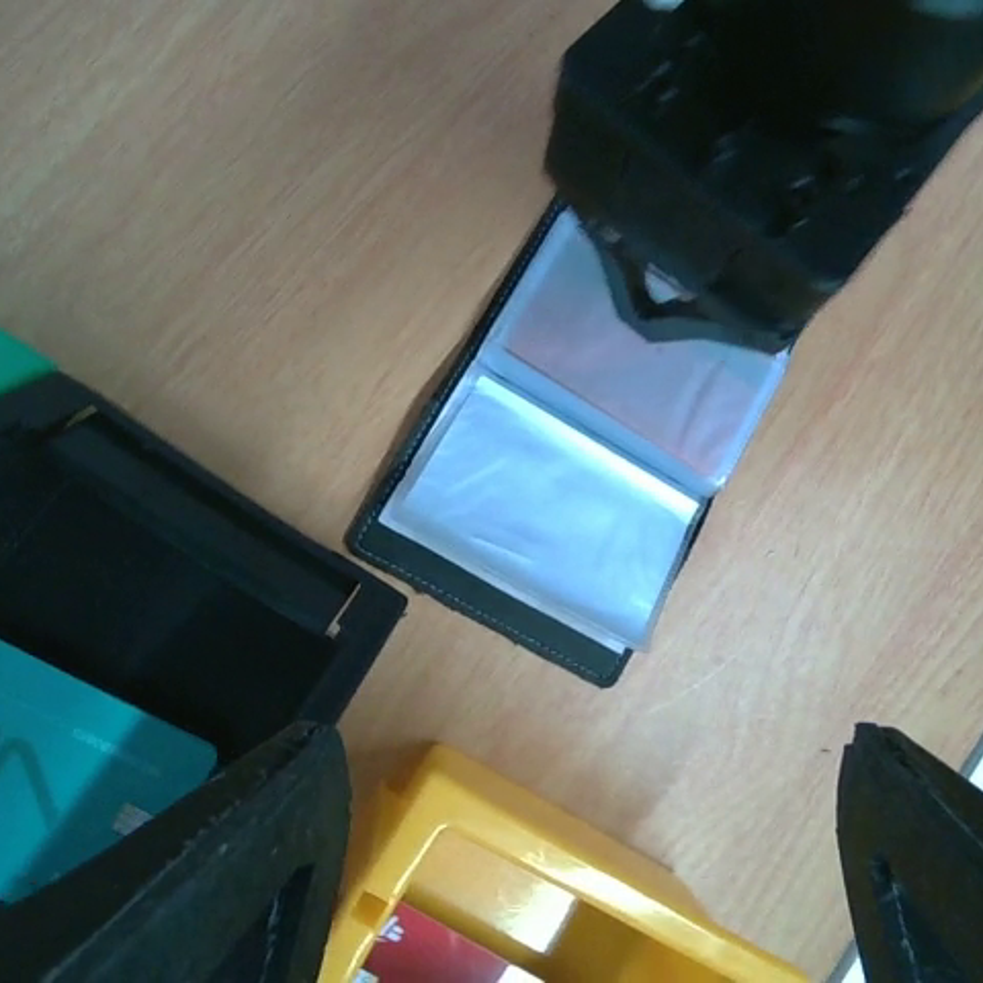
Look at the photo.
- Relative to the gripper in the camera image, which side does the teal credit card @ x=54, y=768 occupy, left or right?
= left
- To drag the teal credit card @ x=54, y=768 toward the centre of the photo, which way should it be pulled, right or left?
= right
